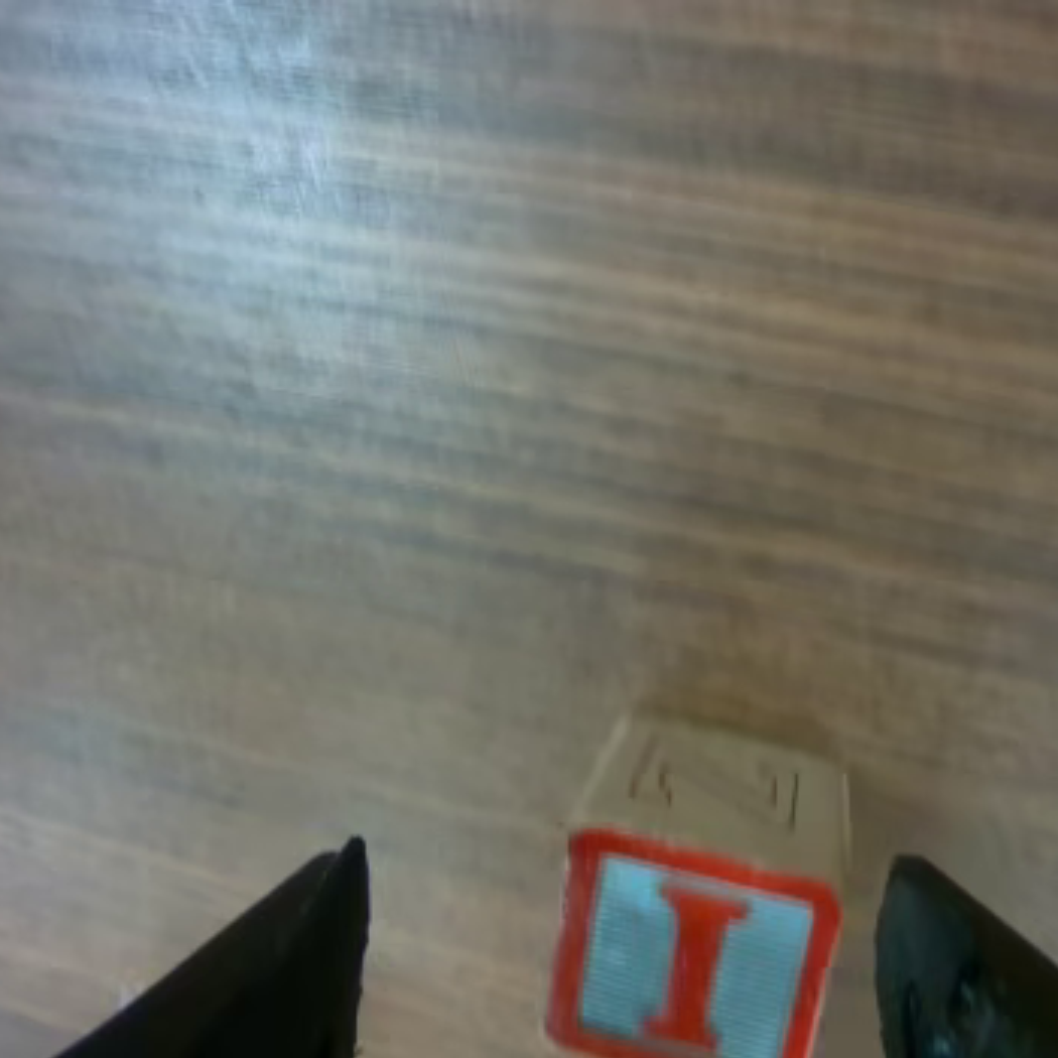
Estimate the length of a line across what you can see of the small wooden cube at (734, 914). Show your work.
Real size: about 2.9 cm
Edges: (567, 876), (836, 937)
Apparent size = sqrt((836 - 567)^2 + (937 - 876)^2) = 276 px
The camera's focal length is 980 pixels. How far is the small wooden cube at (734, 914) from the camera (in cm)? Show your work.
Distance = focal length * real size / apparent size = 980 * 2.9 / 276 = 10.3 cm
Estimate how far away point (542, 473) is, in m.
0.127
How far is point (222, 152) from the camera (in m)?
0.127
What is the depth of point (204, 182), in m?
0.128
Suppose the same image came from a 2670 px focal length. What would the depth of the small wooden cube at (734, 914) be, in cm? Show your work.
Distance = focal length * real size / apparent size = 2670 * 2.9 / 276 = 28.1 cm
